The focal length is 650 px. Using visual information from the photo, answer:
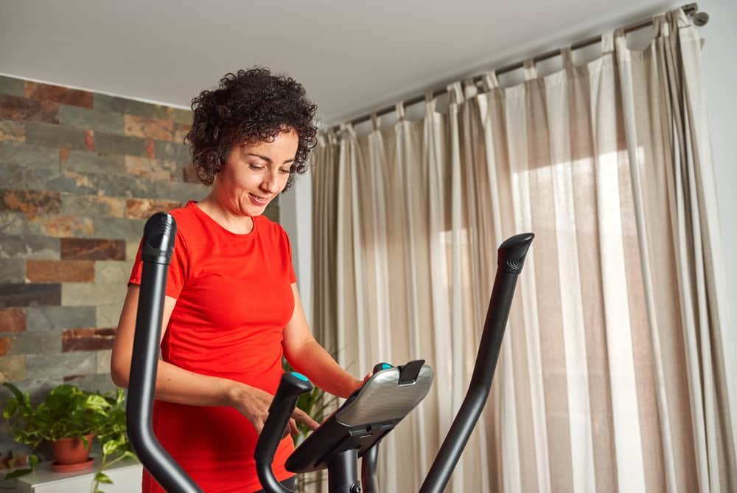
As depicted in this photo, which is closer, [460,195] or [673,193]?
[673,193]

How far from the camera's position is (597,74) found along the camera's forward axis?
9.27ft

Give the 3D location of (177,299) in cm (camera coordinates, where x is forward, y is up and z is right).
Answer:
(118, -10, -35)

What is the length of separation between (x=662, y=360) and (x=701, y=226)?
1.78ft

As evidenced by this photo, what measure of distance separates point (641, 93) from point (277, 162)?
80.5 inches

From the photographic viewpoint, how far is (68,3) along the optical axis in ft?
8.27

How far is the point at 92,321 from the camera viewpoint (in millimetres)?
3400

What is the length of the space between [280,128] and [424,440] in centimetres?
259

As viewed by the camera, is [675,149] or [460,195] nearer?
[675,149]

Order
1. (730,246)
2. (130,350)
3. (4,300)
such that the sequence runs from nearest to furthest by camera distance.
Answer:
(130,350)
(730,246)
(4,300)

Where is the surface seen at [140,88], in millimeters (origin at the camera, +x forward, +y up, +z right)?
(3514, 858, -1239)

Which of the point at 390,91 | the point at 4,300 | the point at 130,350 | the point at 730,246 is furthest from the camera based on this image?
the point at 390,91

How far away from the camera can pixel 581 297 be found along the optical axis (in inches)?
112

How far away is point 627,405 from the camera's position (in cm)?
268

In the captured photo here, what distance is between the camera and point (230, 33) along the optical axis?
2.87 m

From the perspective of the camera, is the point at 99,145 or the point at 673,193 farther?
the point at 99,145

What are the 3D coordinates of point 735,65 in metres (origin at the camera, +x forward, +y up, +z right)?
(2.52, 0.70, 1.43)

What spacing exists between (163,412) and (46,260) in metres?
2.42

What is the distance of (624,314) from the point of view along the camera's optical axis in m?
2.72

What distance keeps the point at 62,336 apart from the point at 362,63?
2.06 metres

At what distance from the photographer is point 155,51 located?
3021 millimetres

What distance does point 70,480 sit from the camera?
279cm

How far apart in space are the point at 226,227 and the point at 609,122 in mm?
2072
